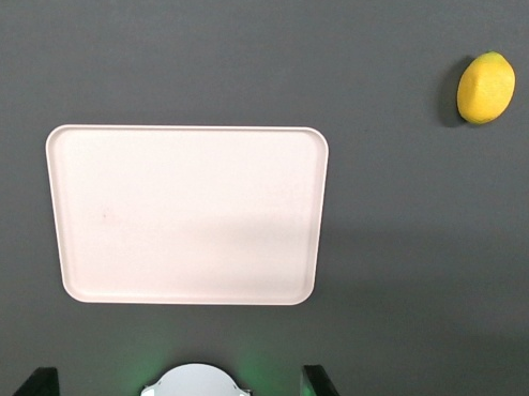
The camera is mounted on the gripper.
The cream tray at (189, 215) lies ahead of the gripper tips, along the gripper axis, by 427mm.
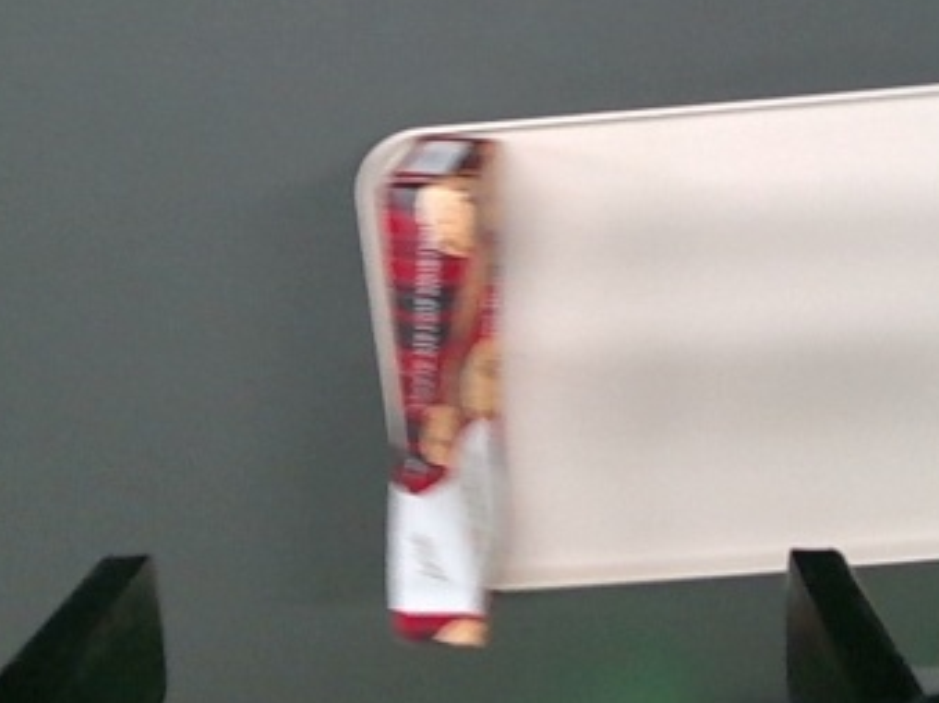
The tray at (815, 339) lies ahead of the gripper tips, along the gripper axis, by 357mm.
